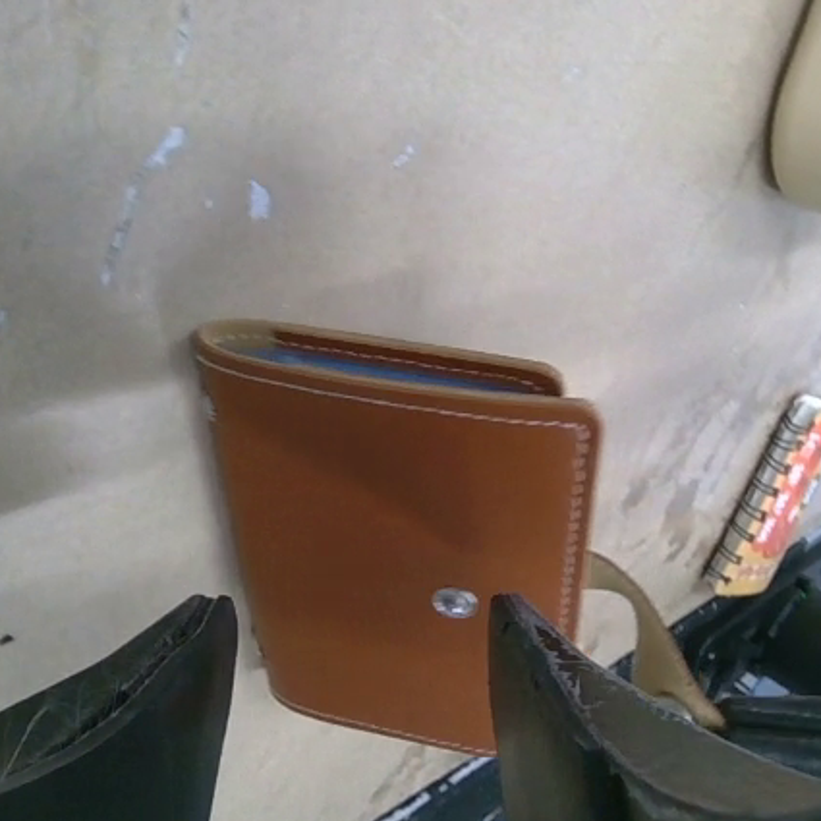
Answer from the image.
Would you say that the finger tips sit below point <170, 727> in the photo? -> no
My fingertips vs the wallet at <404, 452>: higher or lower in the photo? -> lower
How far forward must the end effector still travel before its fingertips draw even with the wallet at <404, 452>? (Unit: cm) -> 2.8 cm
